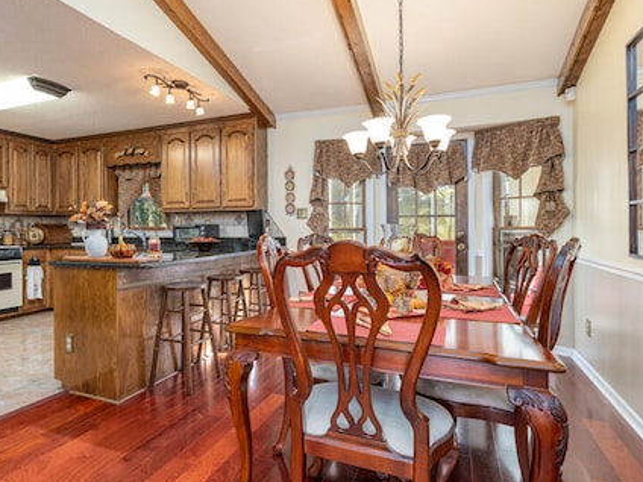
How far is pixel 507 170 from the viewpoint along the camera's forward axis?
416 centimetres

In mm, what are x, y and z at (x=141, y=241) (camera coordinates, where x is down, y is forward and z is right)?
(12, 5339, -2413)

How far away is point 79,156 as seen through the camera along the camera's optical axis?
17.1 feet

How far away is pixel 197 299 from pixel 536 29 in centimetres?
336

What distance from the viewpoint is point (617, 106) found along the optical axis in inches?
120

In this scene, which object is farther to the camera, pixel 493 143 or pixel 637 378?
pixel 493 143

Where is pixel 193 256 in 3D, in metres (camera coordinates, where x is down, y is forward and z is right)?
(0.13, 3.40, -1.08)

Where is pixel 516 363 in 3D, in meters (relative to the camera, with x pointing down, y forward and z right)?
(0.35, 1.30, 0.54)

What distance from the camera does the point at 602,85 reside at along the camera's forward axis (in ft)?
10.8

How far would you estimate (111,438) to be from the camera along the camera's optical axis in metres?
2.12

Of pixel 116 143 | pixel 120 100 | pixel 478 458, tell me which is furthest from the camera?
pixel 116 143

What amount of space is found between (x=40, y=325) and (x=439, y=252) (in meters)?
4.26

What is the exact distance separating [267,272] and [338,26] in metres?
2.49

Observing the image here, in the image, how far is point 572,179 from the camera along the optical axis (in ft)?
13.2

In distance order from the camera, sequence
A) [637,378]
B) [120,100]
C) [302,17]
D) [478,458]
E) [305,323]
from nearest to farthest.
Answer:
[305,323], [478,458], [637,378], [302,17], [120,100]

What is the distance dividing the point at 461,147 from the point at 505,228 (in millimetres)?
881

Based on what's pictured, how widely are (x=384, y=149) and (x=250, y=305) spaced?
226 cm

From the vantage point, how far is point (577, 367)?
146 inches

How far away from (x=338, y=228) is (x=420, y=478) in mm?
3468

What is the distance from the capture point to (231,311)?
152 inches

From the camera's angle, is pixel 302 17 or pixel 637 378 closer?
pixel 637 378

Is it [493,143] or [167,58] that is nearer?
[167,58]

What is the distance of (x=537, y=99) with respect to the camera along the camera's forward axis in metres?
4.11
